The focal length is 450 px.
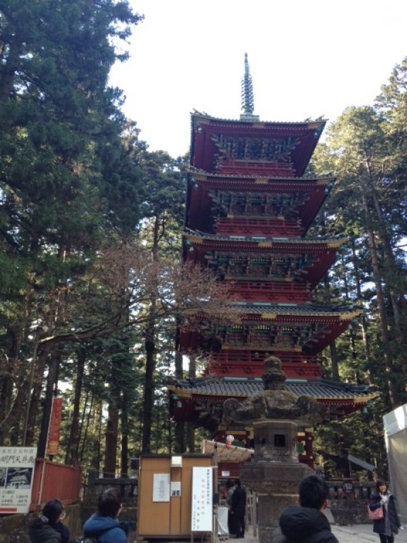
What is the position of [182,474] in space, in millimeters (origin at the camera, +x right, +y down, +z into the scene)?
(-406, 3857, 8562)

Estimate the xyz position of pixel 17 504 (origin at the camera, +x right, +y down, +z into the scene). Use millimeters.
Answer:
(-3380, 4246, 8219)

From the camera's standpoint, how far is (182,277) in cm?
1259

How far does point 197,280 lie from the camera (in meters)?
12.1

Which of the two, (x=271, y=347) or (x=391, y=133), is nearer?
(x=271, y=347)

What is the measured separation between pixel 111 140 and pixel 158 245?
12791 millimetres

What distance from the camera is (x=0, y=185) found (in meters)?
11.5

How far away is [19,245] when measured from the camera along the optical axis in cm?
1202

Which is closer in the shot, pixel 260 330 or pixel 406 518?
pixel 406 518

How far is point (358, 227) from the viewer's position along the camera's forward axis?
2553cm

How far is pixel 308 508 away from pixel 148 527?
6613 mm

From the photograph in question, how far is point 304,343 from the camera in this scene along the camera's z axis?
16797 millimetres

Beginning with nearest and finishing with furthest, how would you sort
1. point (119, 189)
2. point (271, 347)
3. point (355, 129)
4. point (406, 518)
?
point (406, 518), point (271, 347), point (119, 189), point (355, 129)

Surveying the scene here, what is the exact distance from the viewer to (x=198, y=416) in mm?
16125

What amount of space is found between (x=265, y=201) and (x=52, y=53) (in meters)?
10.4

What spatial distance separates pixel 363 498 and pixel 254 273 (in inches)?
340

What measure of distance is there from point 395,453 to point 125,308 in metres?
7.82

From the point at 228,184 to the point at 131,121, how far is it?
12389 mm

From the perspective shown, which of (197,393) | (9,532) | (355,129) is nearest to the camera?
(9,532)

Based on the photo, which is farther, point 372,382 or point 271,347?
point 372,382

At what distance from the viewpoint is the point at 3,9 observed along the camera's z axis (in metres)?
11.4

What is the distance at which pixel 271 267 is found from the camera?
1814cm

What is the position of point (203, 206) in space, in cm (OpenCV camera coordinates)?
(-2, -293, 2038)
